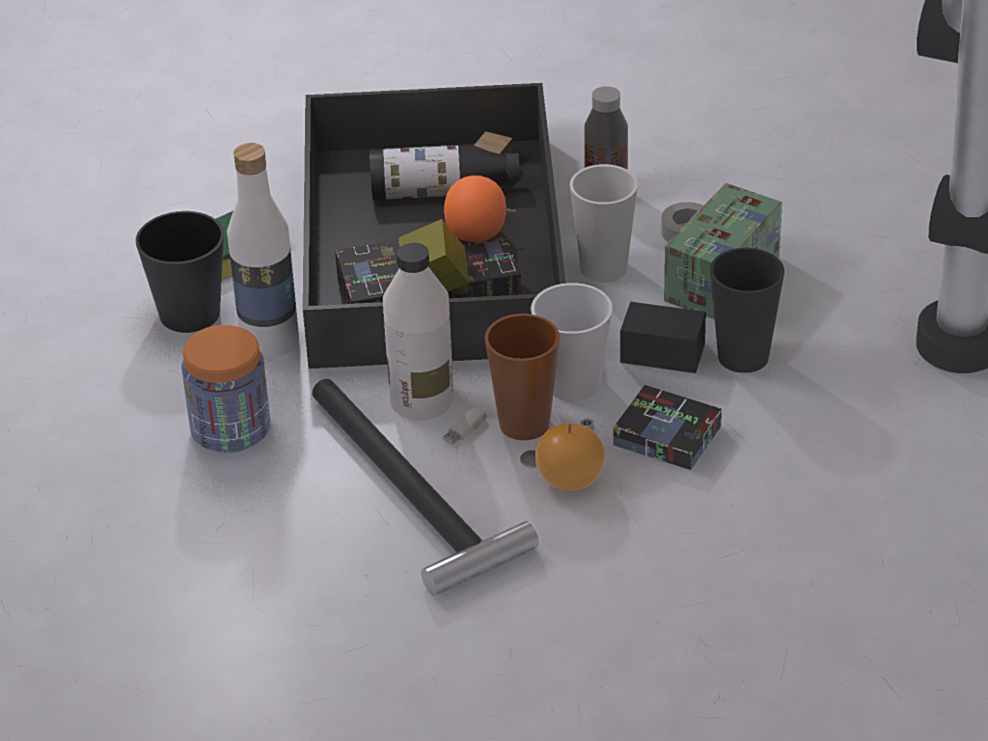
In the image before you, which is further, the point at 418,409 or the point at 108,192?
the point at 108,192

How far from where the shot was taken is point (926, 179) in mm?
2765

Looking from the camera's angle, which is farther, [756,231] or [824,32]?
[824,32]

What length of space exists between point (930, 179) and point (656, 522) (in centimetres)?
62.2

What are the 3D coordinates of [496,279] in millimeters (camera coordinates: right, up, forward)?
(2, 92, 2585)

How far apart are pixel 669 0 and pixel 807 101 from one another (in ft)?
0.873

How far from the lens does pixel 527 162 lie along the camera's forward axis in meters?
2.806

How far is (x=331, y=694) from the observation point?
2208 mm

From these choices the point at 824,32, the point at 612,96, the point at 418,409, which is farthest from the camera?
the point at 824,32

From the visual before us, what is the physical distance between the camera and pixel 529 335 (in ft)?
8.011

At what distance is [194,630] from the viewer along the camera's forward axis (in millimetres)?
2272

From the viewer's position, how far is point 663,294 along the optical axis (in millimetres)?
2624

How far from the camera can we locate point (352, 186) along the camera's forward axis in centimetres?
278.1

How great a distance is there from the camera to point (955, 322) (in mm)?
2494

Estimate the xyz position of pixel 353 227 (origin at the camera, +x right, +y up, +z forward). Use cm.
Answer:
(-15.0, 15.3, 272.4)

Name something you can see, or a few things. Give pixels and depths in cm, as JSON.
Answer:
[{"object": "cup", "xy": [523, 372], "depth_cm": 239.0}]

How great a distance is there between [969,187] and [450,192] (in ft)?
1.759

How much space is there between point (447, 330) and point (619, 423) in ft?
0.613
